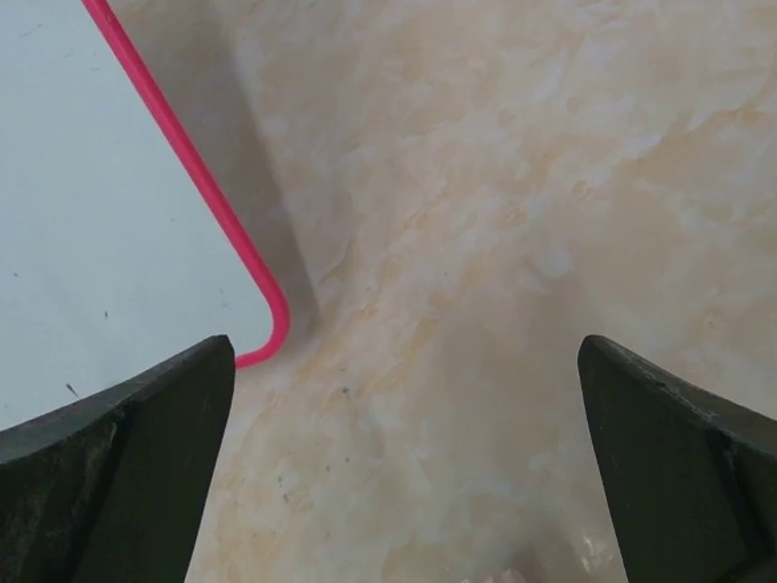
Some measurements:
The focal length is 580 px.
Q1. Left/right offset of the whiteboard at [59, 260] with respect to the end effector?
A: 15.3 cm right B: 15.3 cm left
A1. B: 15.3 cm left

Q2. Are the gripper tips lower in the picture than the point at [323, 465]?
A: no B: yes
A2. A: no

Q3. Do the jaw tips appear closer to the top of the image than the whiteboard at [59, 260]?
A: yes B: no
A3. B: no

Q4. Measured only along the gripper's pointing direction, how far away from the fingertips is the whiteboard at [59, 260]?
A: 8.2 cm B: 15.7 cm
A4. A: 8.2 cm

